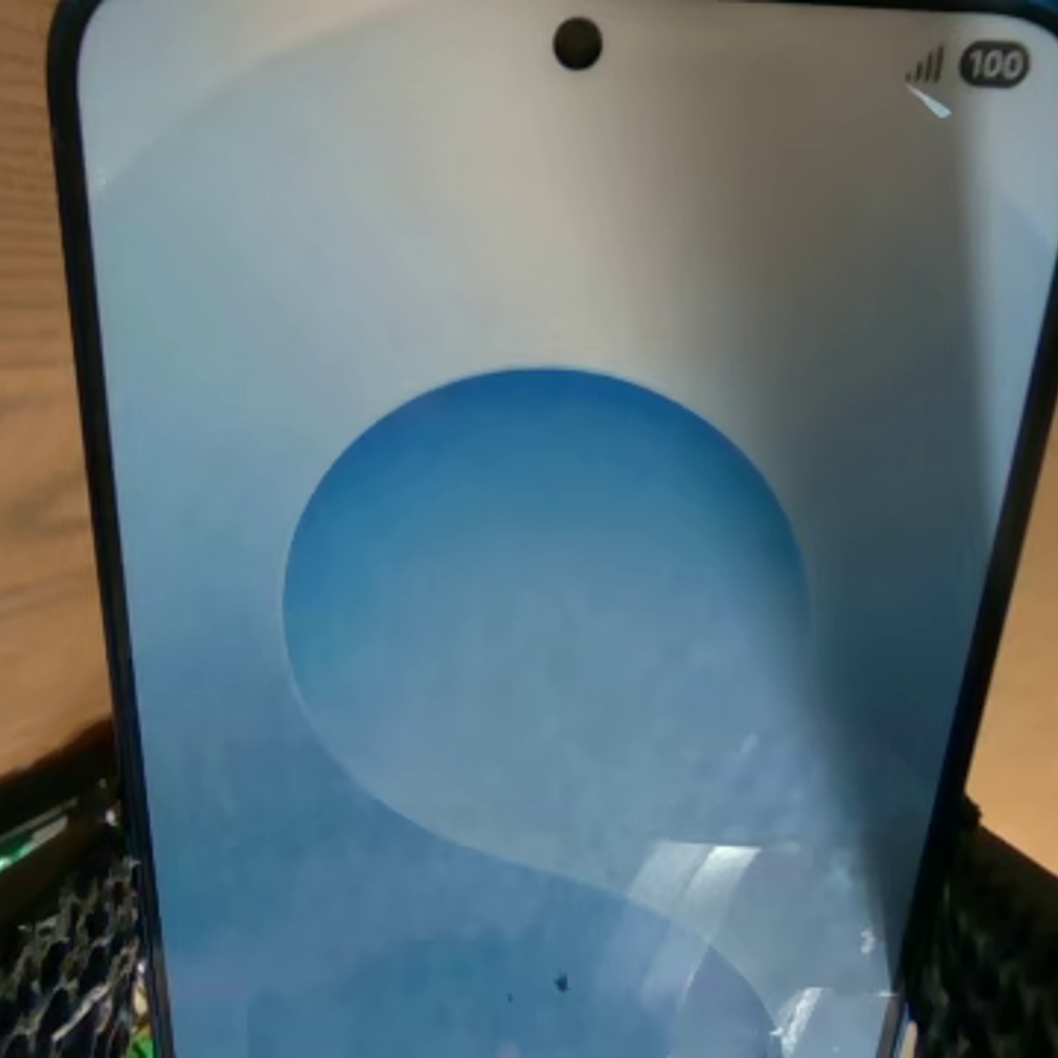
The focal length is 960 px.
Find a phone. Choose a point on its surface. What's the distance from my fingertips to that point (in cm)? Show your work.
Where the fingertips would meet: pixel (526, 867), depth ≈ 9.5 cm
Phone: pixel (577, 283), depth ≈ 7.3 cm
Ahead = object depth - fingertip depth = 7.3 - 9.5 = -2.2 cm
Right of the fingertips ≈ 0.4 cm
Down from the fingertips ≈ -5.2 cm
Distance = sqrt(ahead^2 + right^2 + down^2) = sqrt((-2.2)^2 + 0.4^2 + (-5.2)^2) = 5.7 cm
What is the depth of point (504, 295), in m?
0.074
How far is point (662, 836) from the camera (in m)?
0.087
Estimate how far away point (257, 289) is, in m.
0.074
